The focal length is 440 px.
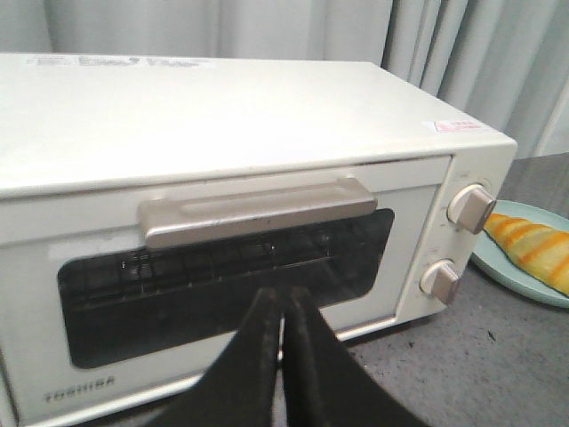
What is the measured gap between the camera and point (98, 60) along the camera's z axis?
364mm

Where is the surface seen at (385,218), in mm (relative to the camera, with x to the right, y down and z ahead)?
(71, 16, 311)

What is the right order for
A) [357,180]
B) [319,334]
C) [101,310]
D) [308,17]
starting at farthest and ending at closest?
[308,17] > [357,180] > [101,310] > [319,334]

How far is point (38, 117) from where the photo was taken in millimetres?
258

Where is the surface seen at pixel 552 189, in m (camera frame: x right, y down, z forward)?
(0.441, -0.010, 0.729)

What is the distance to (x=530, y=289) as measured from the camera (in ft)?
1.557

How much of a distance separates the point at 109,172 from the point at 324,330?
16.4 centimetres

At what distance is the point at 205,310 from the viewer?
0.941 ft

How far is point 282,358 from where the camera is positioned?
0.106 m

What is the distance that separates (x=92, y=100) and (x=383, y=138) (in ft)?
0.639

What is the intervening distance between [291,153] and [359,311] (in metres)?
0.164

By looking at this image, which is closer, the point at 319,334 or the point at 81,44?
the point at 319,334

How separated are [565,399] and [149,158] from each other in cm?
39.9

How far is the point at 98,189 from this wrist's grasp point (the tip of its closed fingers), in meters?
0.136

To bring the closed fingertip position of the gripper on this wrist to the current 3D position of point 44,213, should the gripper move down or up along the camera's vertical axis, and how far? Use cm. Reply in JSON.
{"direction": "up", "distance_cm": 2.5}

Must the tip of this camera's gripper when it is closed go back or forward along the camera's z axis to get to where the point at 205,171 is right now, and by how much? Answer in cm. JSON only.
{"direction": "forward", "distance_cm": 11.6}

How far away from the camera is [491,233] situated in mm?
574

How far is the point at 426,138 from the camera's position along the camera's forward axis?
0.302 metres

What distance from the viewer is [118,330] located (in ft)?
0.876

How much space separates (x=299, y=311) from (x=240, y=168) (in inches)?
5.97

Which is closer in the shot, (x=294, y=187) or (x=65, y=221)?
(x=65, y=221)

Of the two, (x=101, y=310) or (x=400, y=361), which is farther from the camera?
(x=400, y=361)

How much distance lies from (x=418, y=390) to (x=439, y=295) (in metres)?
0.082

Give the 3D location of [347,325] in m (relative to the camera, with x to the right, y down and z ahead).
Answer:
(0.051, 0.106, 0.360)

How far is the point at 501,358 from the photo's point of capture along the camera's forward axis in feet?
1.358

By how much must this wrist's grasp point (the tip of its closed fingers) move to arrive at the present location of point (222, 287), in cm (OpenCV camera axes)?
(-4.0, 2.6, 16.7)

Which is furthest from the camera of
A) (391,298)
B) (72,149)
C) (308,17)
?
(308,17)
